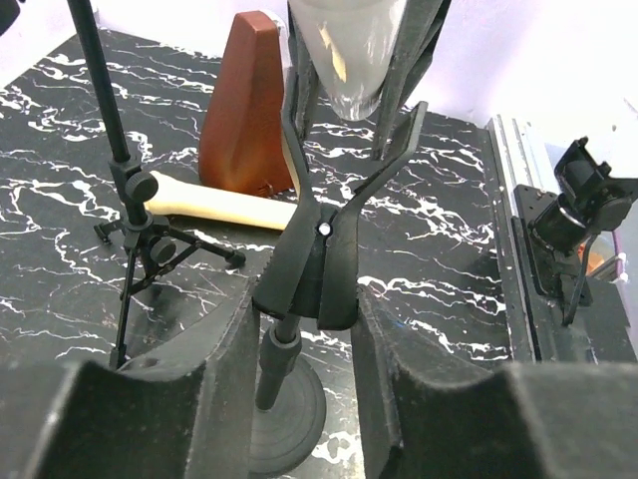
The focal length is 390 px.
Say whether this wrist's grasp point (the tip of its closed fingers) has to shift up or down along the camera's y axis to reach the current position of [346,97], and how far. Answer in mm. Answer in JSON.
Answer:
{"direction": "up", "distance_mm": 83}

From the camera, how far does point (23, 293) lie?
1.195ft

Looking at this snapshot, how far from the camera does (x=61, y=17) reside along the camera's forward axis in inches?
24.39

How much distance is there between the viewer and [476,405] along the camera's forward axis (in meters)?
0.047

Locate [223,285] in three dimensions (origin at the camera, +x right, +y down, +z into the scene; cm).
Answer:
(-9.1, 4.5, 40.7)

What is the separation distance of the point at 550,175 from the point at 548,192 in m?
0.054

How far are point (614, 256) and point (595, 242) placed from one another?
29 millimetres

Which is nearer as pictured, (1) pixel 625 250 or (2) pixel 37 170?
(2) pixel 37 170

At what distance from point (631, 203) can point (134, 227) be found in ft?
1.665

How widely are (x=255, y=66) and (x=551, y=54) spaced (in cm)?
52.6

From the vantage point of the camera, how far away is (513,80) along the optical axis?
0.658 meters

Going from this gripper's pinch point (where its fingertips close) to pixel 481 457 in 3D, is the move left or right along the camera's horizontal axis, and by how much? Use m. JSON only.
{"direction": "right", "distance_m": 0.022}

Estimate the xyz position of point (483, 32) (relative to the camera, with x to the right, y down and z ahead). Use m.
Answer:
(0.270, -0.329, 0.606)

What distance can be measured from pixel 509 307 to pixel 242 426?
43.5cm

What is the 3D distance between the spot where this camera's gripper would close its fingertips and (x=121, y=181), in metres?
0.186

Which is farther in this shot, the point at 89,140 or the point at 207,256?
the point at 89,140

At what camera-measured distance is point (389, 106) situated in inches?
7.04

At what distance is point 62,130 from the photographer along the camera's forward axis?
0.503 m

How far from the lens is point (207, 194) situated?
0.433m

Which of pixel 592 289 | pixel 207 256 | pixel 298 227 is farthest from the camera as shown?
pixel 592 289

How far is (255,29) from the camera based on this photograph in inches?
13.64

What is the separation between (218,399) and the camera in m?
0.081

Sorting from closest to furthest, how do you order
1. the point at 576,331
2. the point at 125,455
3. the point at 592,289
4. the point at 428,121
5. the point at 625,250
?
the point at 125,455 < the point at 576,331 < the point at 592,289 < the point at 625,250 < the point at 428,121

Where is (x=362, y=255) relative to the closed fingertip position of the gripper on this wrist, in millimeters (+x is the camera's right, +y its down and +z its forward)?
(62, -3, 314)

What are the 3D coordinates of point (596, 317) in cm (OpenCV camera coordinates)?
(34.6, 9.1, 46.8)

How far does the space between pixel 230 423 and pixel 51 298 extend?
1.165 ft

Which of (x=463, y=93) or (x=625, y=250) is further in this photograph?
(x=463, y=93)
